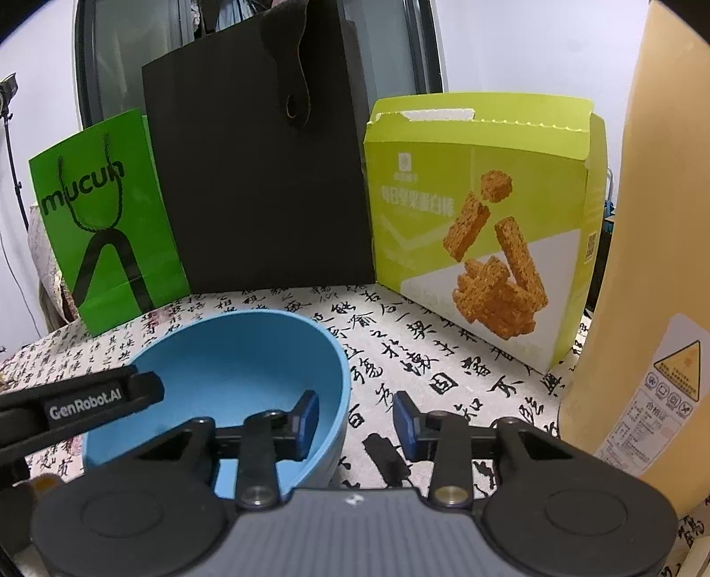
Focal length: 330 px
Where along the depth axis is the surface at (199,82), counting from the camera? Measure in inches.
=> 10.6 in.
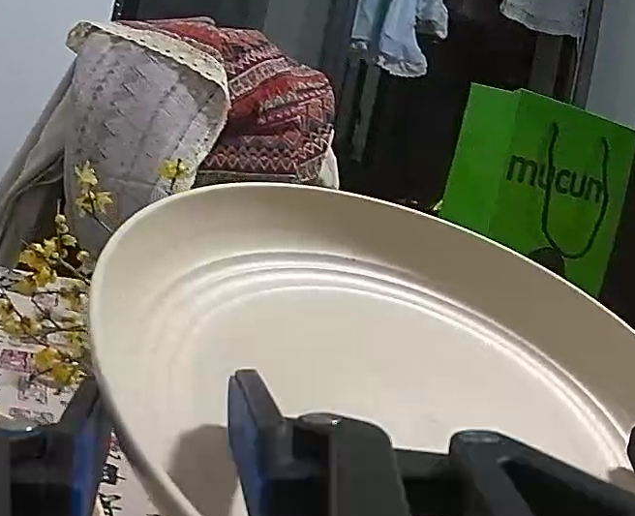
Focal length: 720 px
Where along the depth axis is the surface at (91,85), counting from the camera? Measure in inches.
=> 44.9 in.
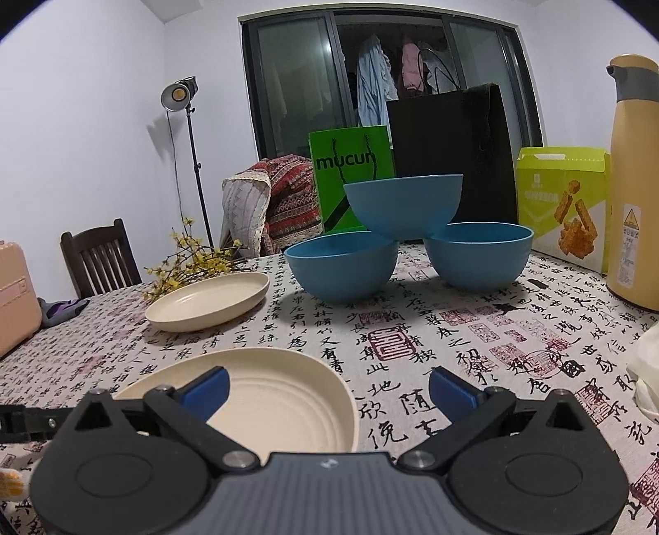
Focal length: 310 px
Where along the depth axis is the surface at (442,91), counting from the camera? Measure in inches.
=> 95.5 in.
